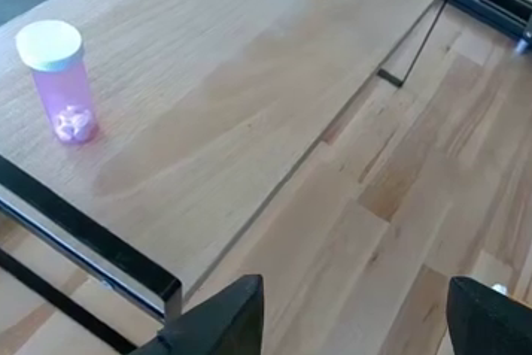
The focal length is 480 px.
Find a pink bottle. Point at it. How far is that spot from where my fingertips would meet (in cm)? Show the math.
Where the fingertips would meet: pixel (365, 300), depth ~ 11.0 cm
Pink bottle: pixel (46, 39), depth ~ 21.1 cm
Forward = object depth - fingertip depth = 21.1 - 11.0 = 10.1 cm
Right of the fingertips ~ -13.1 cm
Down from the fingertips ~ -9.7 cm
Total distance = sqrt(forward**2 + right**2 + down**2) = sqrt(10.1**2 + (-13.1)**2 + (-9.7)**2) = 19.2 cm
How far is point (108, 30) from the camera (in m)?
0.31
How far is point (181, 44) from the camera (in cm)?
31.6
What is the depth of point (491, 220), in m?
0.50
